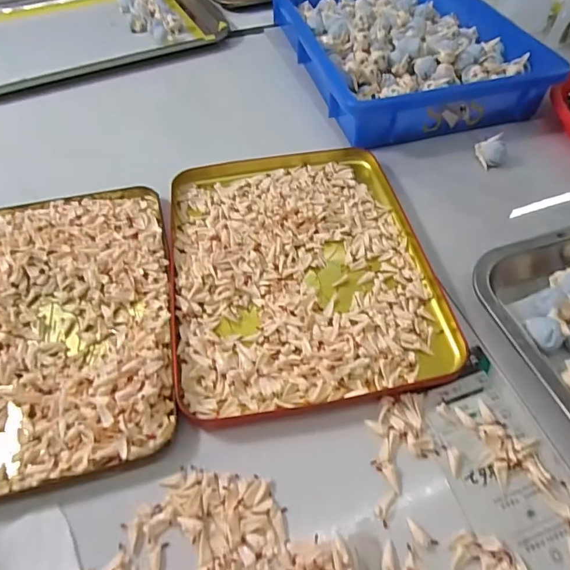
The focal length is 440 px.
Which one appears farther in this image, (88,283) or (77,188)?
(77,188)

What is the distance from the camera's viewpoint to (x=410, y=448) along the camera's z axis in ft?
0.928

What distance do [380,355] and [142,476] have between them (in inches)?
6.64

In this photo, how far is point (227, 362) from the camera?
31.2 cm

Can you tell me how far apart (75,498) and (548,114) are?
1.796ft

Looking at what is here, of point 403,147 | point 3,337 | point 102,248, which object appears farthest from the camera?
point 403,147

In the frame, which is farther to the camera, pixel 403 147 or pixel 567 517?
pixel 403 147

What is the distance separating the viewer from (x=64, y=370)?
313 millimetres

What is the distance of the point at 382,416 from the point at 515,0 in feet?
2.148

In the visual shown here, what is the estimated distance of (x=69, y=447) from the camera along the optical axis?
0.285 metres

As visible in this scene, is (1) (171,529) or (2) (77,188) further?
(2) (77,188)

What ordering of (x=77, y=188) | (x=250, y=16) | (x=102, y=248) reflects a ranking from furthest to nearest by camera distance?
(x=250, y=16) → (x=77, y=188) → (x=102, y=248)

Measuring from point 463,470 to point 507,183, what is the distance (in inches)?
10.92

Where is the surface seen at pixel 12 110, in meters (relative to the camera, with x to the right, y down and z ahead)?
(-0.322, -0.208, 0.515)

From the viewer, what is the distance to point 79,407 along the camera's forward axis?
0.292 m

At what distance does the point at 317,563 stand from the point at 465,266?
0.239m

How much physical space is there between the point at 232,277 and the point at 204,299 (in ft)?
0.090

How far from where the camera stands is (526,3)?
0.596 m

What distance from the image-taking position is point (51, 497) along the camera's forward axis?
0.273 m

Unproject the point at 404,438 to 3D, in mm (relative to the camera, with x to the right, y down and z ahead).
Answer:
(75, 95, 287)

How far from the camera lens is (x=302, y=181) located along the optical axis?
42.3 cm

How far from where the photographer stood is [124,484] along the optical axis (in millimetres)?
276

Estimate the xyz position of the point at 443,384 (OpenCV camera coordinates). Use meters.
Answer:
(0.109, 0.068, 0.308)
